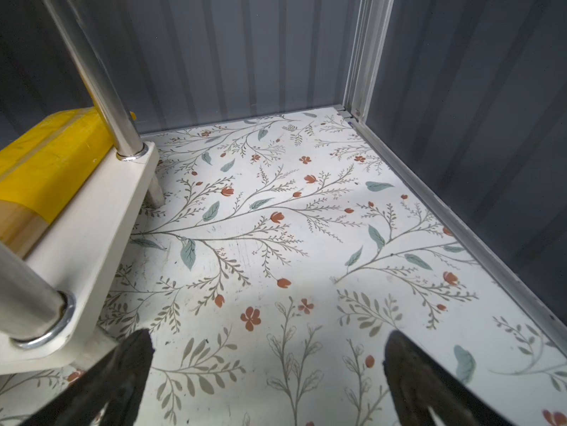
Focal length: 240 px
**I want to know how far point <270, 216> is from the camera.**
around 272mm

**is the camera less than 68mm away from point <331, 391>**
no

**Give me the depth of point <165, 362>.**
around 172mm

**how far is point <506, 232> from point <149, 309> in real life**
around 350mm

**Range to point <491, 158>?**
around 262mm

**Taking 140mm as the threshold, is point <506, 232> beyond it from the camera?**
yes

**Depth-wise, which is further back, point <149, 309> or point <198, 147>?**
point <198, 147>

